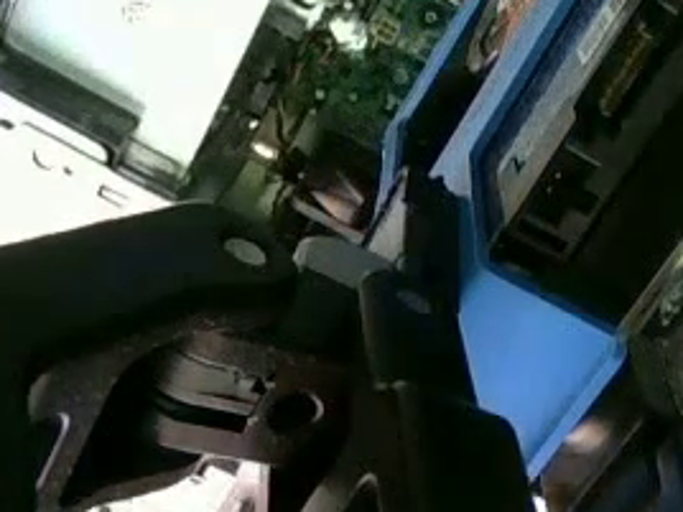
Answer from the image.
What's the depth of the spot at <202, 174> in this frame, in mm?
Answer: 414 millimetres
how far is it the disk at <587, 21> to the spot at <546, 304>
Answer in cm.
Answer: 4 centimetres
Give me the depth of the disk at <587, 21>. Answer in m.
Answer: 0.14 metres
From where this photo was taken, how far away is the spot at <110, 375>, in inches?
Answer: 4 inches
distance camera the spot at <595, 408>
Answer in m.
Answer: 0.13 metres
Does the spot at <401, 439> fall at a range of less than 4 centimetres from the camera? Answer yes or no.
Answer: no
